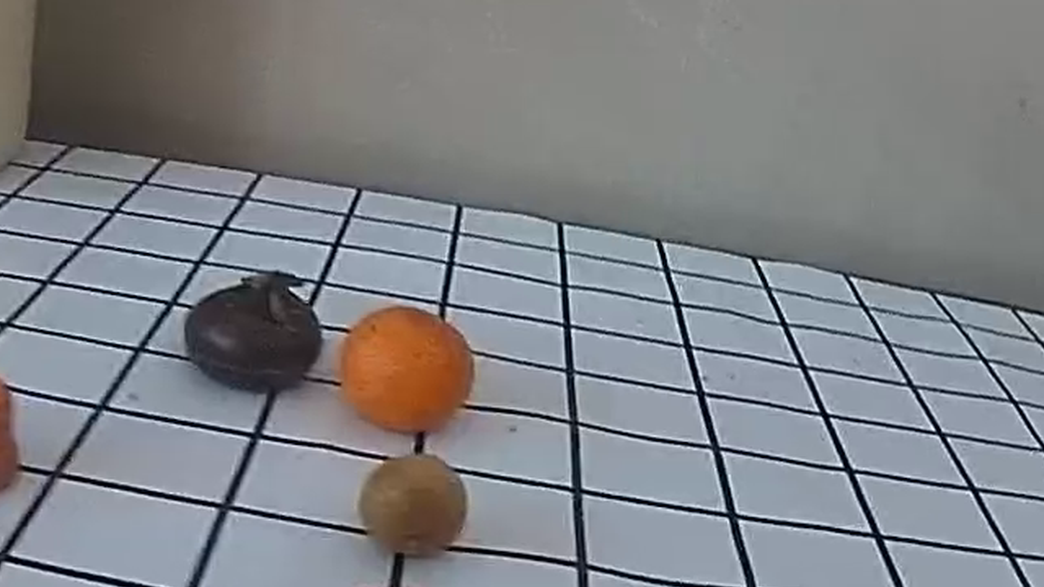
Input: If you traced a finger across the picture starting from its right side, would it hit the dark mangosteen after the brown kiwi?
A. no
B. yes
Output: B. yes
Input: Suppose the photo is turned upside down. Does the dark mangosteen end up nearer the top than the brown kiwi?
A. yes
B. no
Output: B. no
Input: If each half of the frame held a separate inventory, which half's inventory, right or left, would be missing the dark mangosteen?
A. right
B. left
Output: A. right
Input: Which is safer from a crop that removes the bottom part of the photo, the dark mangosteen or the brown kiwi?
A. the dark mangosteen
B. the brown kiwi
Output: A. the dark mangosteen
